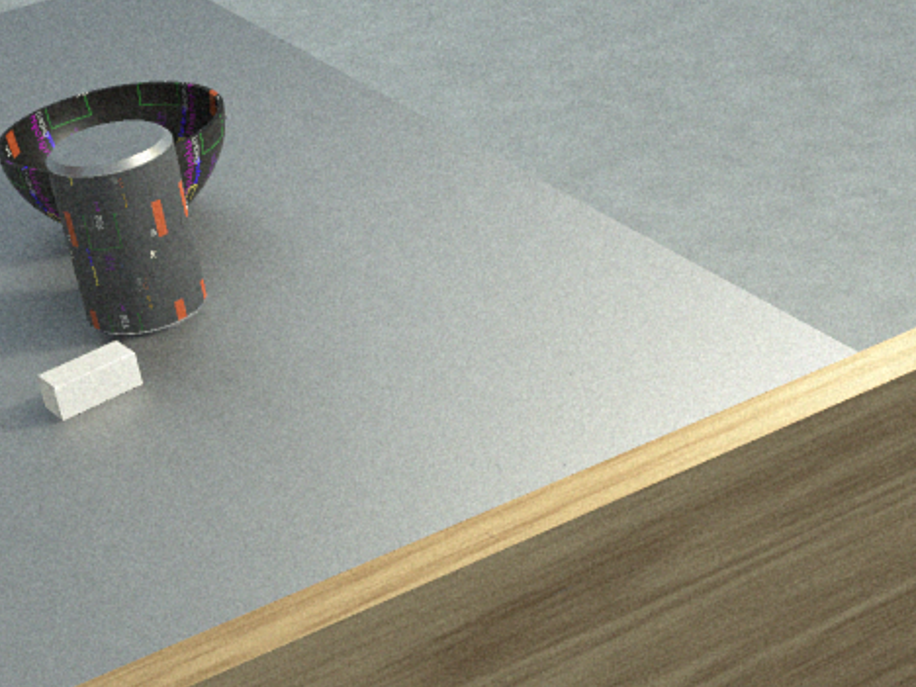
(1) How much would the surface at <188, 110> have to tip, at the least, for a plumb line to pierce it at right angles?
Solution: About 74 degrees.
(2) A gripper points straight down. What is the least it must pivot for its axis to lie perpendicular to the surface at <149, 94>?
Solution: About 81 degrees.
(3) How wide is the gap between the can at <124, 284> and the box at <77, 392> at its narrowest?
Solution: About 3.8 cm.
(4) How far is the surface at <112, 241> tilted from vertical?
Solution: About 0 degrees.
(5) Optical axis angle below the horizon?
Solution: About 29 degrees.
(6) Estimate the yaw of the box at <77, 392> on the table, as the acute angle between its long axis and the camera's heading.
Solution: About 55 degrees.
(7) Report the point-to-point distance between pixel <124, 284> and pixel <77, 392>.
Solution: About 8.4 cm.
